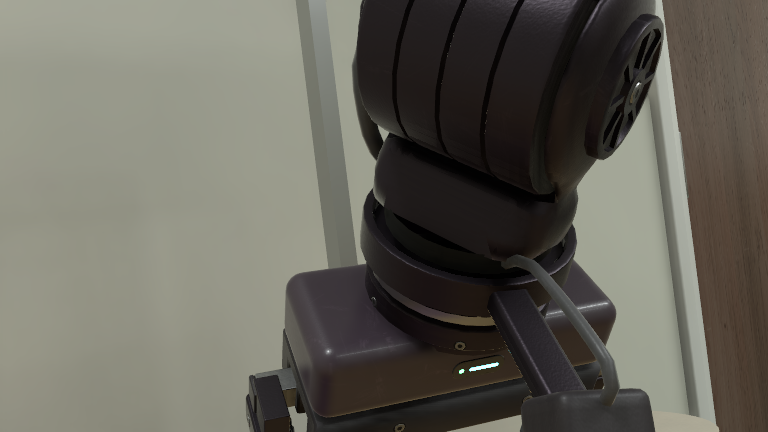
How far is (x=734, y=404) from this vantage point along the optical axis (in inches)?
39.88

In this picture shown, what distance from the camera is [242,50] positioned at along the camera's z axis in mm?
530

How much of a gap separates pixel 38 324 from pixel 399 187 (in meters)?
0.302

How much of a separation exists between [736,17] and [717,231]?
0.369 metres

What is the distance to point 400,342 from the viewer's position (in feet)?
0.732

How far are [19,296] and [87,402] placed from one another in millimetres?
77

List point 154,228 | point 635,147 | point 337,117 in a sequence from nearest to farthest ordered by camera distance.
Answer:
point 337,117 → point 154,228 → point 635,147

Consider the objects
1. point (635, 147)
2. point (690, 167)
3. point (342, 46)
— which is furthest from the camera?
point (690, 167)

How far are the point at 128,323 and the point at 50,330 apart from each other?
0.155 feet

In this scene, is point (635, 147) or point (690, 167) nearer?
point (635, 147)

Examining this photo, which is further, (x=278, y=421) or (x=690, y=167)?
(x=690, y=167)

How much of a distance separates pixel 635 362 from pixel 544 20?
76.9 cm

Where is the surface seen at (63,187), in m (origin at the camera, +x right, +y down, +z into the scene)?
(-0.198, -0.018, 0.438)

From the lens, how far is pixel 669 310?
912 mm

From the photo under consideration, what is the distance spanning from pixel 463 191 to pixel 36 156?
324 millimetres

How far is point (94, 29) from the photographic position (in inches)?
18.08

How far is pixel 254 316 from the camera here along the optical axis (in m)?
0.517

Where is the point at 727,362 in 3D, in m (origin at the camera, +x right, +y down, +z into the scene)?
(0.489, 0.209, 1.010)

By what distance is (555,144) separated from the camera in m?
0.171

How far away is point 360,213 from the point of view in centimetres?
59.1

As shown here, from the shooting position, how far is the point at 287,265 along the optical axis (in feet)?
1.770

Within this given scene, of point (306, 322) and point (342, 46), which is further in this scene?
point (342, 46)

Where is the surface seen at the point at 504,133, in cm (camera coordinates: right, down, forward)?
(2.9, -2.0, 17.2)
